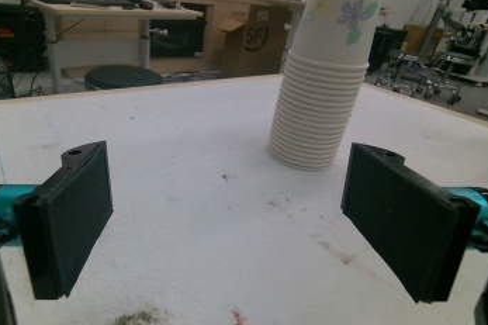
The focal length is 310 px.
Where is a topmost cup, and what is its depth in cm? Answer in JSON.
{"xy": [332, 40], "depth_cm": 25.1}
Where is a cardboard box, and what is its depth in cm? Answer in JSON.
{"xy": [256, 35], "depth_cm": 257.8}
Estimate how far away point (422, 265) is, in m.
0.070
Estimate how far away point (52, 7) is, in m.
1.214
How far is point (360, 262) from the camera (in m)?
0.209
